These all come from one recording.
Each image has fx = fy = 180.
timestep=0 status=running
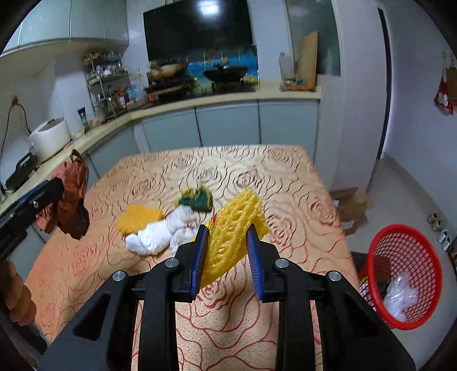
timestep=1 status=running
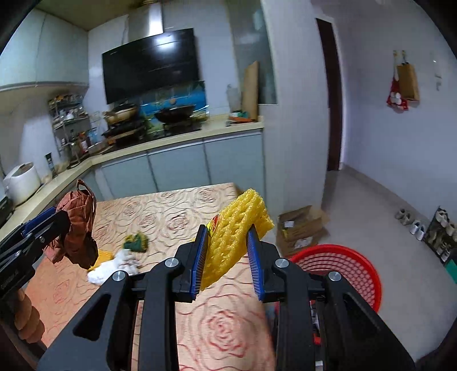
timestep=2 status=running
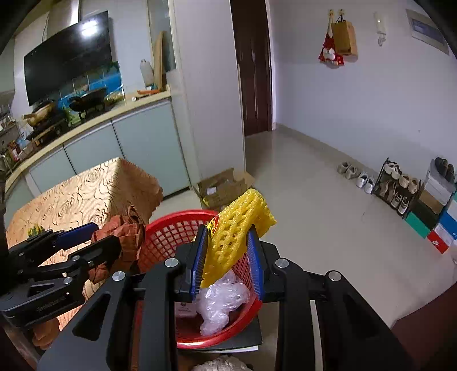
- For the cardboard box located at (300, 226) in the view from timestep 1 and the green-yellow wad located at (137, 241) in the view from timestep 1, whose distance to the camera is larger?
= cardboard box
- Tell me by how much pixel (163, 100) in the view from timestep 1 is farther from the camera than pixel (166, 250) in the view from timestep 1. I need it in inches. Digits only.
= 39.8
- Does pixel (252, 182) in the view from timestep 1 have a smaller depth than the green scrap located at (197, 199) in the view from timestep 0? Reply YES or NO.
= NO
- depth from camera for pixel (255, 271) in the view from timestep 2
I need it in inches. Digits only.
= 3.1
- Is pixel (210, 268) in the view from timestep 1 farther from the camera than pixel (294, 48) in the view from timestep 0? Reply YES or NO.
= NO
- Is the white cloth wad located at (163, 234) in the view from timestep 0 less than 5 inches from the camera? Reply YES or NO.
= NO
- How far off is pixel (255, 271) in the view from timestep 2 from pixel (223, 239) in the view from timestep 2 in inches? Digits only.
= 1.4
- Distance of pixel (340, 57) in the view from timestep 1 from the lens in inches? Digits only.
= 54.1
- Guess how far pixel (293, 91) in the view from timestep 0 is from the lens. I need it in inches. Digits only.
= 34.2
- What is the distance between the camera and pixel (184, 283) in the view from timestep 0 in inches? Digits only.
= 2.6
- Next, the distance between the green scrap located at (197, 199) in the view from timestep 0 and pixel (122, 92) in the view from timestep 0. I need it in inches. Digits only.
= 55.7
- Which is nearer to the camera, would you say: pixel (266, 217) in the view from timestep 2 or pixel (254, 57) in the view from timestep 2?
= pixel (266, 217) in the view from timestep 2
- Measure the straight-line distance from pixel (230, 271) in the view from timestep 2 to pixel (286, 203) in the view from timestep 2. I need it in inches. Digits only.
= 40.6
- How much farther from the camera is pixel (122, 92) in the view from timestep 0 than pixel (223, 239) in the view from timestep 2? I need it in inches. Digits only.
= 40.0
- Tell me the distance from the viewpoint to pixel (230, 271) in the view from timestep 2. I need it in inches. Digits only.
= 10.4
